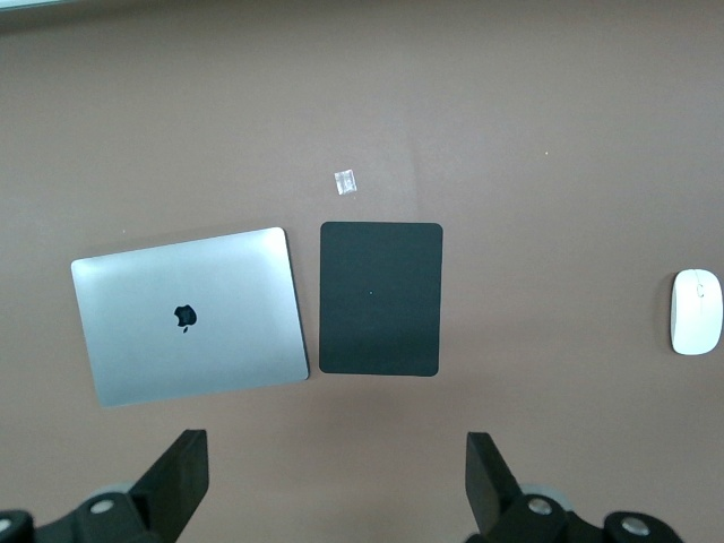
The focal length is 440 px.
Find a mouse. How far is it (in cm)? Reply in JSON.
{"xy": [696, 311], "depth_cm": 55.6}
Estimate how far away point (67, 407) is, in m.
0.63
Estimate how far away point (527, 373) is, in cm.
59.2
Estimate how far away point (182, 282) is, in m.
0.59
